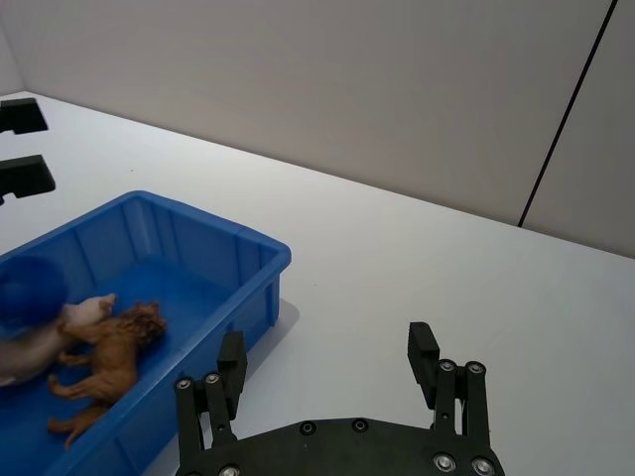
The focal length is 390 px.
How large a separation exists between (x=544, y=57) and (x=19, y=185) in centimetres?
45.2

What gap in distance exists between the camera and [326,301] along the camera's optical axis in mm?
367

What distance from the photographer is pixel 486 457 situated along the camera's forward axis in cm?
10.1

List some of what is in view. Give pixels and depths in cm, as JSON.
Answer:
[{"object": "box", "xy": [279, 260], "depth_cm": 29.6}, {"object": "lion", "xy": [104, 362], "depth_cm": 26.7}]

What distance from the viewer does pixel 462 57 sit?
422 mm

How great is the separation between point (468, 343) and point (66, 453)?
0.29 meters

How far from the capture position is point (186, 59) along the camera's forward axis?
0.59 m

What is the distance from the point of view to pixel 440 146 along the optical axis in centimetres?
48.4

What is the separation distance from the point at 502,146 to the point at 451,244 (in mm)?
129

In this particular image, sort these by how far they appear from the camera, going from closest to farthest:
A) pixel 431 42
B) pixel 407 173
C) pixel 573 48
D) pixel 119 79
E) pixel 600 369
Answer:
1. pixel 600 369
2. pixel 573 48
3. pixel 431 42
4. pixel 407 173
5. pixel 119 79

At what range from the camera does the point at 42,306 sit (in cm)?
30.1

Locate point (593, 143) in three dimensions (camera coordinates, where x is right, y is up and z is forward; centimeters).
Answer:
(29.2, 10.0, 40.6)

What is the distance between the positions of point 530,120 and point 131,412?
1.487 ft

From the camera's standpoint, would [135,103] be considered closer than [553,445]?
No

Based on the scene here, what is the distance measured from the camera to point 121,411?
195mm

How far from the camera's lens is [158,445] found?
0.24 m

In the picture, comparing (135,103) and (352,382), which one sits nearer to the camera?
(352,382)

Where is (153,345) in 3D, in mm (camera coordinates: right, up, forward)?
(-129, -85, 308)
